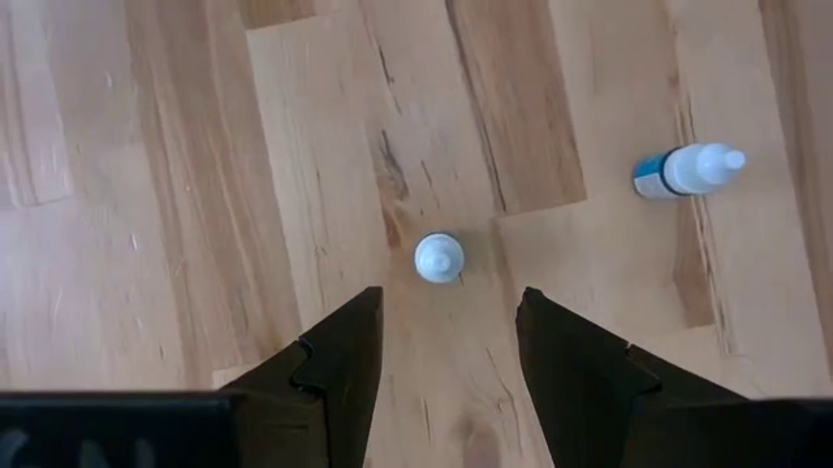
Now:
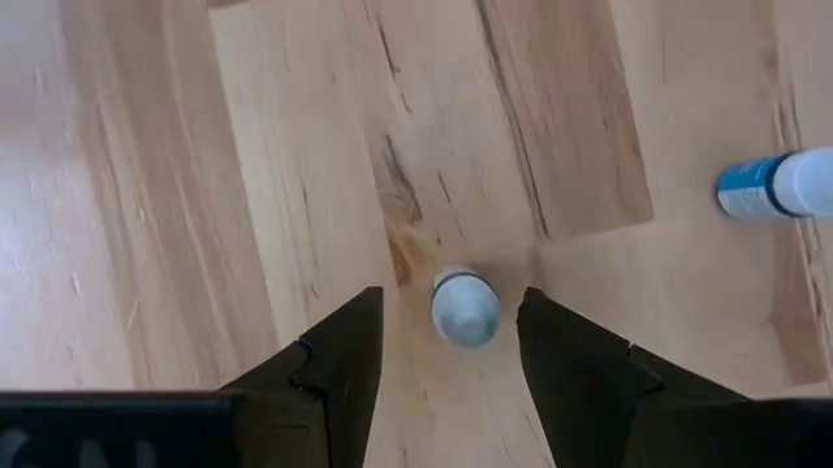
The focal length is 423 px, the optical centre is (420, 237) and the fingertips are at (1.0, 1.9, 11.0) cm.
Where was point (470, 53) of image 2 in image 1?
[447, 67]
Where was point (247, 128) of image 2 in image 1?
[274, 125]
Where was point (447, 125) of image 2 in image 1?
[428, 123]
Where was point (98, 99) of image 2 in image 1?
[156, 96]
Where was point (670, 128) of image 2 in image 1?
[599, 128]
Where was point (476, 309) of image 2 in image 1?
[448, 259]
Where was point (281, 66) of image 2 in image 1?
[302, 77]
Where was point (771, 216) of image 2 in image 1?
[668, 195]
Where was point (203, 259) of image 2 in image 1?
[236, 224]
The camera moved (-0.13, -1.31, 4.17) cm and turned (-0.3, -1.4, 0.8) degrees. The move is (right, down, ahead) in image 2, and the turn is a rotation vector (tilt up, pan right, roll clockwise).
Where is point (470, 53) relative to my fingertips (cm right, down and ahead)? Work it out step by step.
Same point in image 1: (447, 67)
Lens distortion: small
With the camera's turn undone = (447, 67) rotated by (0.3, 1.4, -0.8) degrees = (455, 64)
Disparity in x = 455 − 470 = -15 px
Pixels from centre = 455 − 420 = 35 px
Depth = (focal length × move right − pixels from centre × move ahead) / disparity = (423 × (-0.13) − 35 × 4.17) / (-15) = (-54.99 − 145.95) / (-15) = -200.94 / (-15) = 13.4 cm
Right of the camera = (x − centre x) × depth / focal length = (470 − 420) × 13.4 / 423 = 1.6 cm
Down from the camera = (y − centre y) × depth / focal length = (53 − 237) × 13.4 / 423 = -5.8 cm
From the fingertips = (right, down, depth) − fingertips = (1.6, -5.8, 13.4) − (1.0, 1.9, 11.0) = (0.6, -7.7, 2.4) cm
Between the fingers? no
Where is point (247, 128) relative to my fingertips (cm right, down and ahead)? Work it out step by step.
Same point in image 1: (274, 125)
Lens distortion: small
With the camera's turn undone = (274, 125) rotated by (0.3, 1.4, -0.8) degrees = (284, 126)
Disparity in x = 284 − 247 = 37 px
Pixels from centre = 284 − 420 = -136 px
Depth = (focal length × move right − pixels from centre × move ahead) / disparity = (423 × (-0.13) − (-136) × 4.17) / 37 = (-54.99 − (-567.12)) / 37 = 512.13 / 37 = 13.8 cm
Right of the camera = (x − centre x) × depth / focal length = (247 − 420) × 13.8 / 423 = -5.6 cm
Down from the camera = (y − centre y) × depth / focal length = (128 − 237) × 13.8 / 423 = -3.6 cm
From the fingertips = (right, down, depth) − fingertips = (-5.6, -3.6, 13.8) − (1.0, 1.9, 11.0) = (-6.6, -5.5, 2.8) cm
Between the fingers? no
